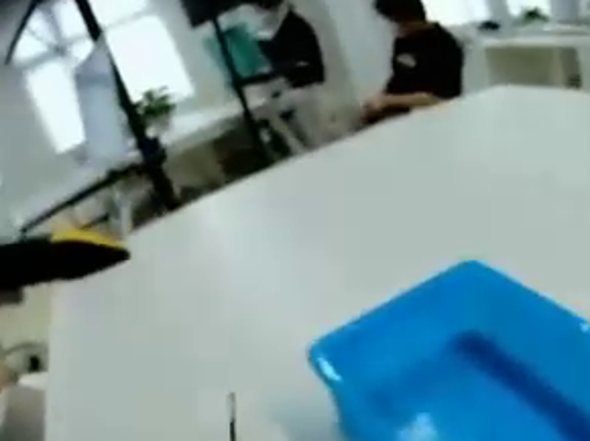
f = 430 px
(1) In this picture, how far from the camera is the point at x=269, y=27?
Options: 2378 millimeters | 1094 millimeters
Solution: 2378 millimeters
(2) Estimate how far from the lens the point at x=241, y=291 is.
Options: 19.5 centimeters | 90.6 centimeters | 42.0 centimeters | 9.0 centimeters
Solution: 42.0 centimeters
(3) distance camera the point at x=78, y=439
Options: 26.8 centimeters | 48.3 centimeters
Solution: 26.8 centimeters
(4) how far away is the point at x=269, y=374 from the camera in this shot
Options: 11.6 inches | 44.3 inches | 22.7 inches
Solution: 11.6 inches
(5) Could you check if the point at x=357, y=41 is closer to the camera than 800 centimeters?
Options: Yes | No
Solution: Yes
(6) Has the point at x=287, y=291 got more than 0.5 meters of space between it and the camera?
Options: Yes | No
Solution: No
